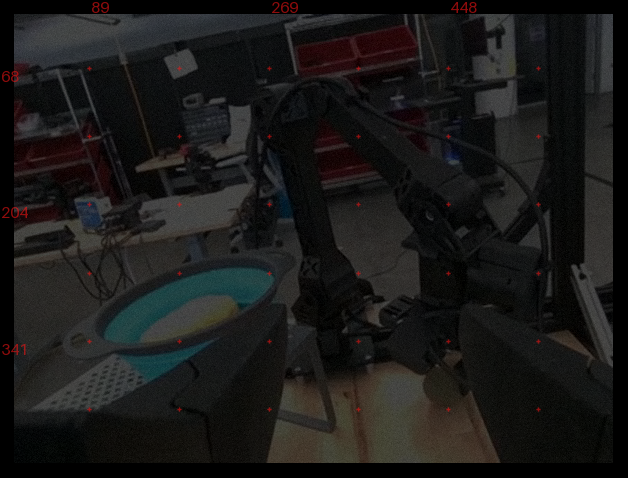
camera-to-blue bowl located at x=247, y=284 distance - 55.3 cm
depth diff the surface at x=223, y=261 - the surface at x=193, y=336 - 19.6 cm
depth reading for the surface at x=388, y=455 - 50.7 cm
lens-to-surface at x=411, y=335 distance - 49.5 cm
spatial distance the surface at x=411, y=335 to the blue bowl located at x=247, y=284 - 20.7 cm
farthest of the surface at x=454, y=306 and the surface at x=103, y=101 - the surface at x=103, y=101
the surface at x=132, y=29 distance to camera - 455.9 cm
